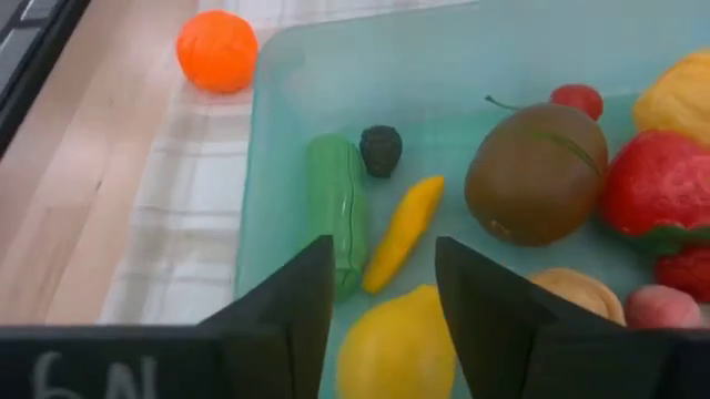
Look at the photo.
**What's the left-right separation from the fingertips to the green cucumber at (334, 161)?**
0.8 inches left

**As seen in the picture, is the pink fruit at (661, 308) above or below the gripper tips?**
below

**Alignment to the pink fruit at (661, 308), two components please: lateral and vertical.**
4.2 inches right, 1.2 inches down

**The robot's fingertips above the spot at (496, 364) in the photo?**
yes

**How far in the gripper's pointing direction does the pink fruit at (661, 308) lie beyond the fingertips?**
approximately 0.6 inches

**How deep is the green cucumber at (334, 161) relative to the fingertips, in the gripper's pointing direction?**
approximately 3.0 inches

